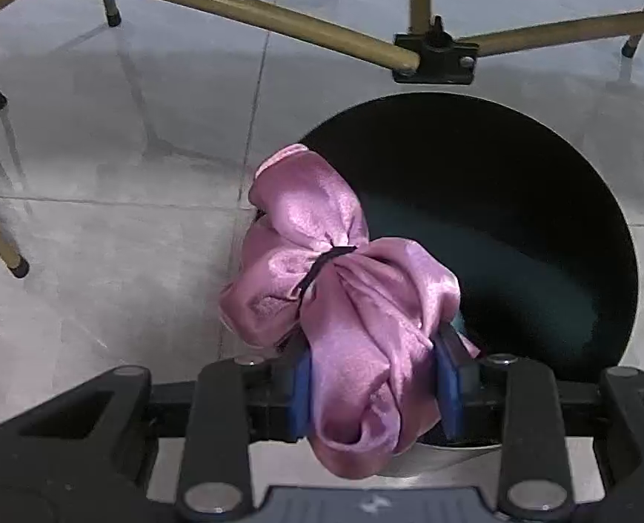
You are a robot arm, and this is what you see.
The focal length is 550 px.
Question: From the camera, how far is the spot at column 227, row 248?
Answer: 23.5 in

Question: Which is at a greater distance from the camera, the spot at column 279, row 470 or the spot at column 568, row 100?
Answer: The spot at column 568, row 100

Question: How far back from the lens is the spot at column 54, row 52?
Answer: 29.1 in

Question: From the camera, how far is the spot at column 305, row 206?
Answer: 6.3 in

Question: Give me the range from the camera to the spot at column 408, row 335.
Answer: 5.2 in

